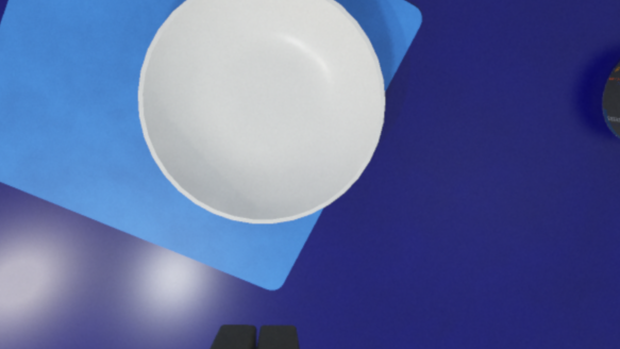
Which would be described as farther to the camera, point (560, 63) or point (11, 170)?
point (560, 63)

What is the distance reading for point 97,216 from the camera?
0.337m

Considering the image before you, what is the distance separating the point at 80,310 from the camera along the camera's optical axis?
1.175ft

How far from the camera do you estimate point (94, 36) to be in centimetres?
30.4

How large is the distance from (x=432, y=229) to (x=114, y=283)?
28.1 centimetres

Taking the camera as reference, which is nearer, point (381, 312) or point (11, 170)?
point (11, 170)

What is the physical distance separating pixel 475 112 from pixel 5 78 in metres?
0.368

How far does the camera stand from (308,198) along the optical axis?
326 millimetres

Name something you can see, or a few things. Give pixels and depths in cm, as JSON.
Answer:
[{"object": "bowl", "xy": [261, 99], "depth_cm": 32.5}]

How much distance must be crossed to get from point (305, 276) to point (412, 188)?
0.121 m

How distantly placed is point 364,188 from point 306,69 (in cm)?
11.1

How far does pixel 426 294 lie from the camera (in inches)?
15.50

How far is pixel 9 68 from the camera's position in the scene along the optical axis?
0.302 m

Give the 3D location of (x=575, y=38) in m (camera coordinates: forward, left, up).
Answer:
(0.349, -0.218, 0.111)

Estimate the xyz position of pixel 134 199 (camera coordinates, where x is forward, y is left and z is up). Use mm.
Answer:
(337, 143, -20)

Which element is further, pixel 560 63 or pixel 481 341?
pixel 481 341

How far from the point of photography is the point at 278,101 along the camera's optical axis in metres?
0.327

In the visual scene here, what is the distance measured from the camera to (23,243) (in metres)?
0.338
